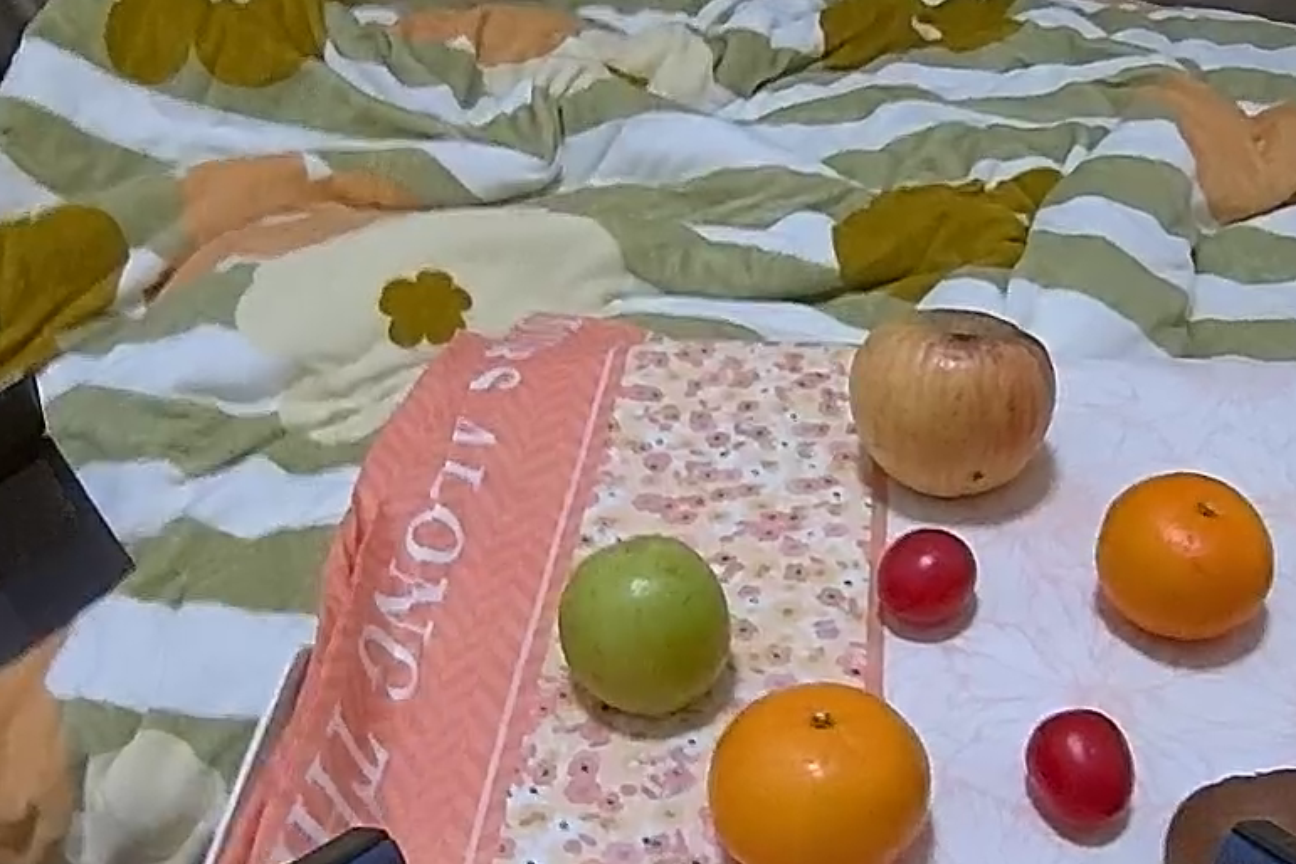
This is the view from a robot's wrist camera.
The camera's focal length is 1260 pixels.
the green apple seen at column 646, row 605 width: 4.9 cm
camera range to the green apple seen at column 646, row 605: 35.8 cm
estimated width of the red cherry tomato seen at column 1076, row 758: 3.0 cm
